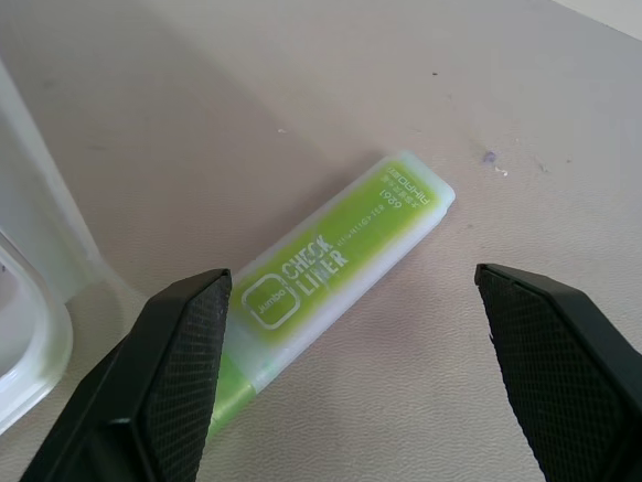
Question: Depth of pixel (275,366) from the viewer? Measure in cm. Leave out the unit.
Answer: 9.7

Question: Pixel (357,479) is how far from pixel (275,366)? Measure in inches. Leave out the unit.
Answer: 1.3

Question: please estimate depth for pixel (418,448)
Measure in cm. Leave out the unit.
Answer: 10.4

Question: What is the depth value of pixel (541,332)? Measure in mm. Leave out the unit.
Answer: 74

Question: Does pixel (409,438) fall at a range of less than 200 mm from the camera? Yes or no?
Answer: yes

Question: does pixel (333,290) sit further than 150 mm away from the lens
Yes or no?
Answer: no

